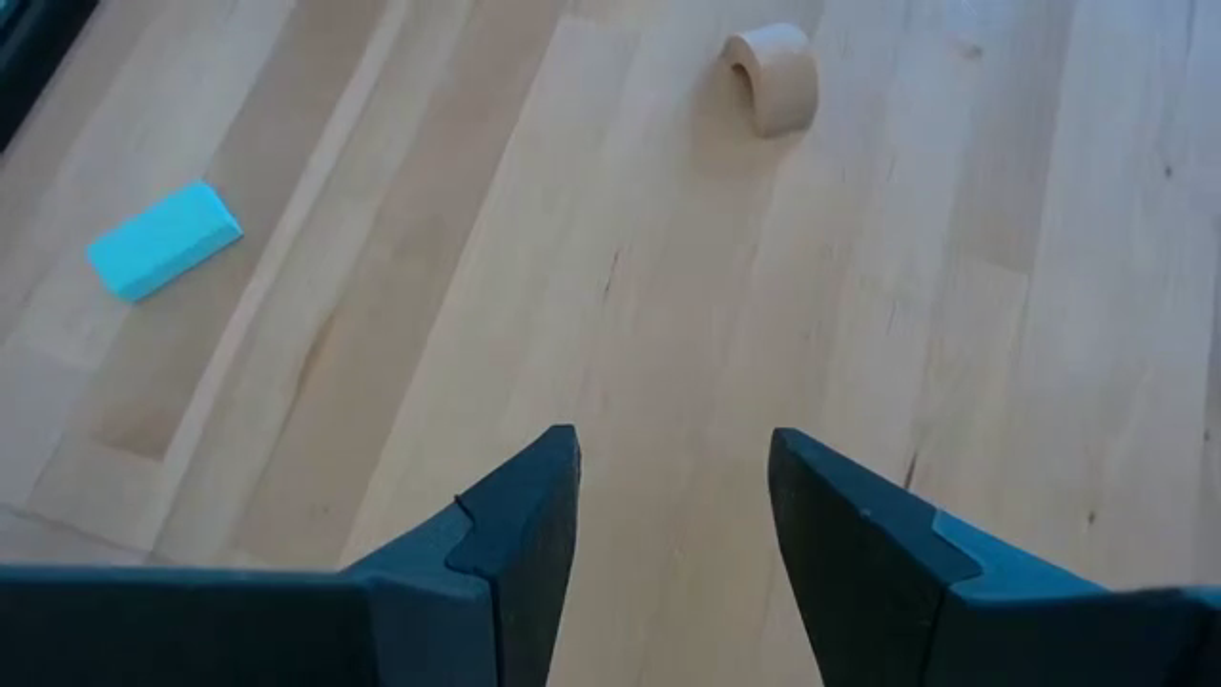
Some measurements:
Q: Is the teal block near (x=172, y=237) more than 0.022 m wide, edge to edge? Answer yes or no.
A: yes
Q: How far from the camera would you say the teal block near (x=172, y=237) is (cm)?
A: 29 cm
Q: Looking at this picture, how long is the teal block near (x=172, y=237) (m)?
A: 0.06 m
